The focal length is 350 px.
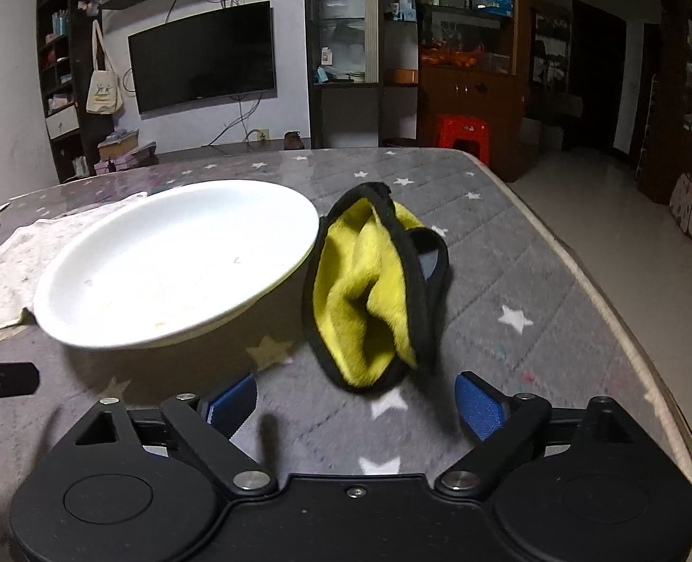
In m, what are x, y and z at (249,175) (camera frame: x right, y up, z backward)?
(-0.136, 0.148, -0.473)

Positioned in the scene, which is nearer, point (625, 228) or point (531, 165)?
point (625, 228)

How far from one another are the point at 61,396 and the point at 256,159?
465 millimetres

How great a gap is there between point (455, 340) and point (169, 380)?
0.171 m

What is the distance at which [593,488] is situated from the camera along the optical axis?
0.139ft

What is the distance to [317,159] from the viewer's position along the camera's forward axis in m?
0.522

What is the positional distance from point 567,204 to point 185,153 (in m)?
2.766

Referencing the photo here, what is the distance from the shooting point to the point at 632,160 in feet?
10.376

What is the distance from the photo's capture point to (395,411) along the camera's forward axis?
165 millimetres

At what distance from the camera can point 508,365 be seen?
18.5cm

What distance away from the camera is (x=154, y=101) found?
6.673 ft

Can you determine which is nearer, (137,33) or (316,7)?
(316,7)

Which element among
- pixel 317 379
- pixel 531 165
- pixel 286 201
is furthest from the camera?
pixel 531 165

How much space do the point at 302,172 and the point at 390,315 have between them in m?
0.383

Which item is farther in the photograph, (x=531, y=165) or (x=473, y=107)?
(x=531, y=165)

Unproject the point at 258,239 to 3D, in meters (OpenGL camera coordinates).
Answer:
(-0.074, 0.035, -0.291)

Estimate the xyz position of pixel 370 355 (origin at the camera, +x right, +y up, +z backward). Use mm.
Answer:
(12, -37, -176)

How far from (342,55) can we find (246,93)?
2.523ft

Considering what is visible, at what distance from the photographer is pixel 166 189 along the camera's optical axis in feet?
1.515

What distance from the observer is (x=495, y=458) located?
59 millimetres

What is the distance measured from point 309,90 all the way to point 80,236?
69.43 inches

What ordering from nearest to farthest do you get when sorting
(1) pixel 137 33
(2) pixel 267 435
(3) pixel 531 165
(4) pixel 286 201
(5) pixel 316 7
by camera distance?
(2) pixel 267 435, (4) pixel 286 201, (5) pixel 316 7, (1) pixel 137 33, (3) pixel 531 165

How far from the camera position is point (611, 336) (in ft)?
0.640
